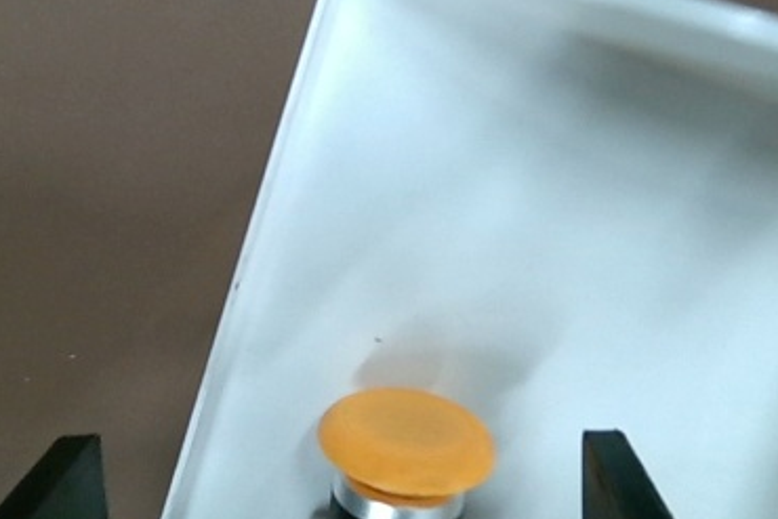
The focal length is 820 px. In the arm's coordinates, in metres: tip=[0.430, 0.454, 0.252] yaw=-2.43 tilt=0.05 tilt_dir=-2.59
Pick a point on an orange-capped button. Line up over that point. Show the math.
Orange-capped button: at (406, 444)
Where the gripper would land: (342, 437)
Gap right in the image ~ 0.013 m
Gap up in the image ~ -0.002 m
Image right, in the arm's axes = (cos(yaw), sin(yaw)) = (cos(-2.43), sin(-2.43)) = (-0.757, -0.653)
Image up, in the arm's axes = (-sin(yaw), cos(yaw)) = (0.653, -0.757)
Move = gap right * image right + gap up * image up = 0.013 * (-0.757, -0.653) + (-0.002) * (0.653, -0.757) = (-0.011, -0.007) m
Target = tip + move = (0.430, 0.454) + (-0.011, -0.007) = (0.419, 0.447) m
Distance to move = sqrt((-0.011)**2 + (-0.007)**2) = 0.013 m
Already lined up (within 0.02 m)? 0.013 < 0.02, so yes
